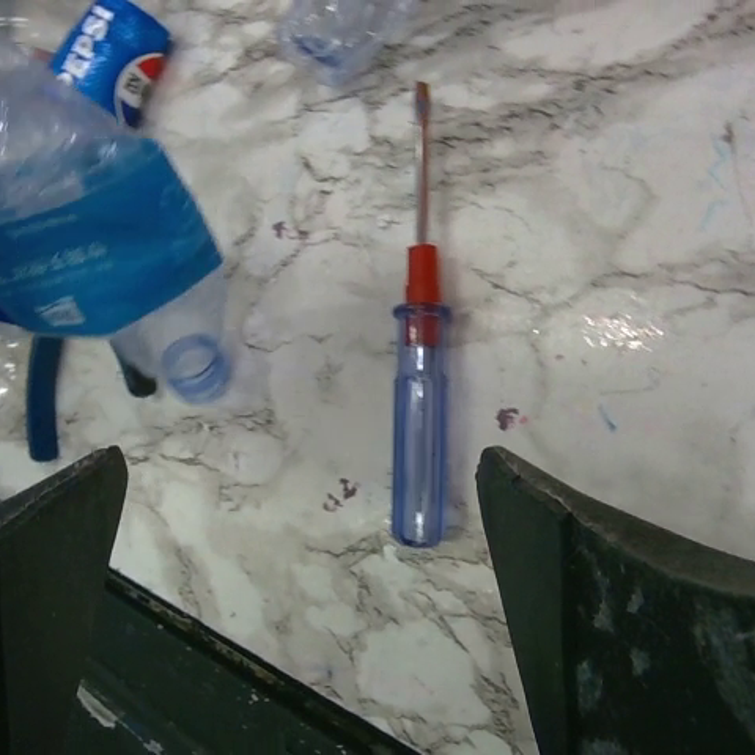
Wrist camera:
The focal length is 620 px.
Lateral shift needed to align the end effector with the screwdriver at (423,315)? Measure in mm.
Around 47 mm right.
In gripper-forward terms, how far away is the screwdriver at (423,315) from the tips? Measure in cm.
About 9.8 cm.
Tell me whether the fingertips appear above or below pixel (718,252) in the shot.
In the shot, the fingertips are below pixel (718,252).
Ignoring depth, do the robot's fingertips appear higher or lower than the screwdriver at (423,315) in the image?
In the image, the robot's fingertips appear lower than the screwdriver at (423,315).
